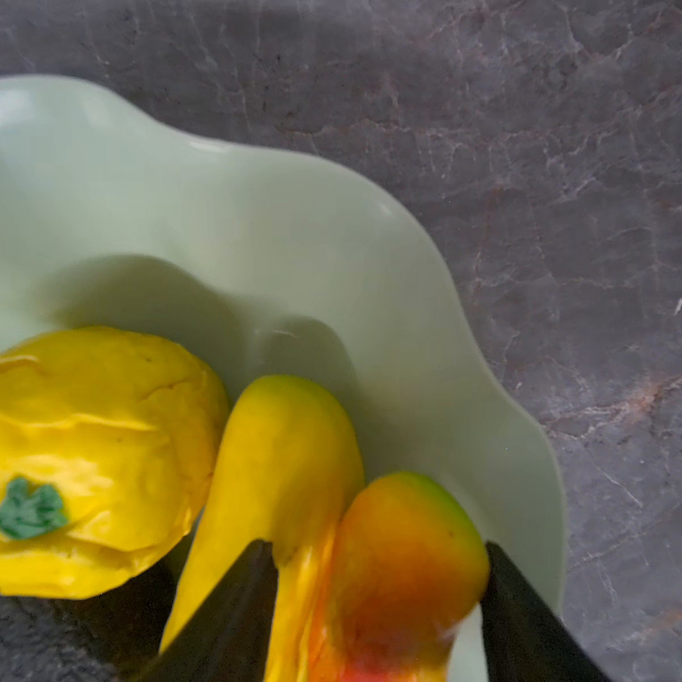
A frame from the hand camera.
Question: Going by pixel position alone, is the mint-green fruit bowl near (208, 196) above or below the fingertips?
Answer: Above.

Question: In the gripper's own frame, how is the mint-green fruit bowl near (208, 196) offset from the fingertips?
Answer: Left 40mm, then up 75mm, then forward 35mm.

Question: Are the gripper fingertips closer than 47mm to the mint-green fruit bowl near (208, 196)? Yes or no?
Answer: No.

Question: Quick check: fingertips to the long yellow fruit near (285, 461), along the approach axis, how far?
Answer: ~15mm.

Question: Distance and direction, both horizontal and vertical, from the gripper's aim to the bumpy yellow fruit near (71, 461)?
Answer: Left 68mm, then up 26mm.

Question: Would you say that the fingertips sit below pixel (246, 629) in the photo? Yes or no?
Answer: No.

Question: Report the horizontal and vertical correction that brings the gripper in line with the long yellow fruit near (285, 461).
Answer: Left 24mm, then up 16mm.

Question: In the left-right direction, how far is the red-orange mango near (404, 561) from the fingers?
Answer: Right 6mm.

